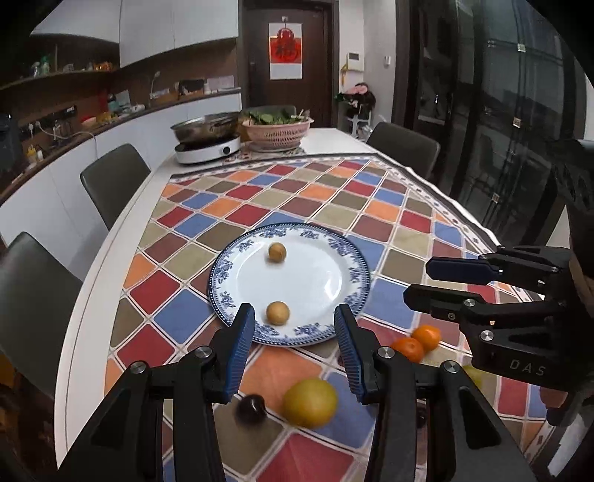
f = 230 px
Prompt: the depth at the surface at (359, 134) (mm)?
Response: 1904 millimetres.

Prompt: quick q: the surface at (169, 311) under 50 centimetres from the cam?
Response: Yep.

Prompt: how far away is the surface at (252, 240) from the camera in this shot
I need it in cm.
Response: 35.7 centimetres.

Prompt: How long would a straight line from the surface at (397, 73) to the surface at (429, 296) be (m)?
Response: 2.044 metres.

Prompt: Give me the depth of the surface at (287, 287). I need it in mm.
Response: 295 millimetres.

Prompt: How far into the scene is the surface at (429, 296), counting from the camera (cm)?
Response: 12.0 centimetres.

